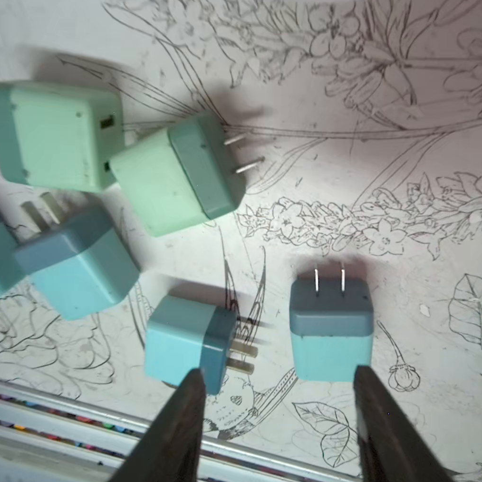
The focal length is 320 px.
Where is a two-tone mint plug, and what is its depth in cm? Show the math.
Pixel: (178, 172)
Opposite edges: (129, 201), (232, 153)
Size in the image = √((232 - 129)² + (201 - 153)²) = 114 px
Physical size ≈ 4.9 cm
Distance = focal length × physical size / size in the image = 320 × 4.9 / 114 = 13.8 cm
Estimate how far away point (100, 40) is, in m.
0.144
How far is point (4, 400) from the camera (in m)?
0.242
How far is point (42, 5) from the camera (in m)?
0.141
